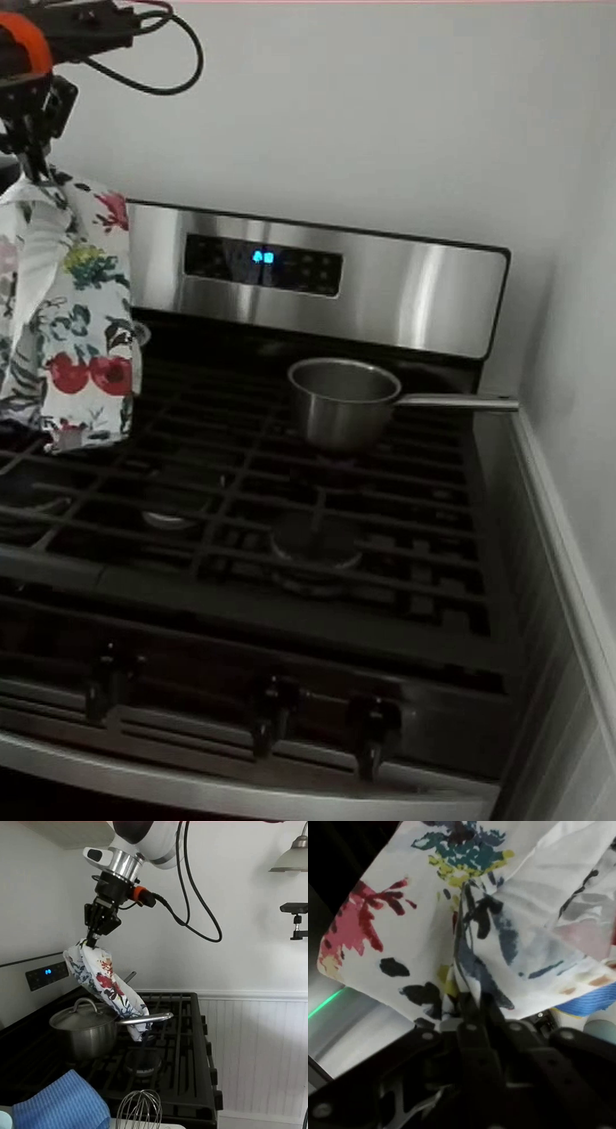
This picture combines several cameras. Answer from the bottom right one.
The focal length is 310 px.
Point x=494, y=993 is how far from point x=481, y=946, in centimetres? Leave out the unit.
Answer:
2.5
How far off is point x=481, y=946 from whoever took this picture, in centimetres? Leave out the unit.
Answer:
16.3
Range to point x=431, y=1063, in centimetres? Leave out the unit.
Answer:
11.9
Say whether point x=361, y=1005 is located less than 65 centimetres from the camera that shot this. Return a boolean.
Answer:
True
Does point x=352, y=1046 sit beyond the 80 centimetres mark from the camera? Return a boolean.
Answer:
False
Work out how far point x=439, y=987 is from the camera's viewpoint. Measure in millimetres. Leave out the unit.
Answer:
181
